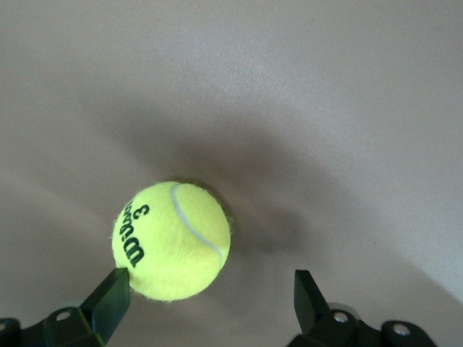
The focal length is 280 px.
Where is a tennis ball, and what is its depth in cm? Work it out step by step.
Location: (171, 234)
Endpoints: (130, 281), (214, 198)
Size in the image = √((214 − 130)² + (281 − 198)²) = 118 px
Real size ≈ 6.4 cm
Distance from the camera = focal length × real size ÷ size in the image = 280 × 6.4 ÷ 118 = 15.2 cm
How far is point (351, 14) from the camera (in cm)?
16.5
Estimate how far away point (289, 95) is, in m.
0.175
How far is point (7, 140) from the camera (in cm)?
18.7
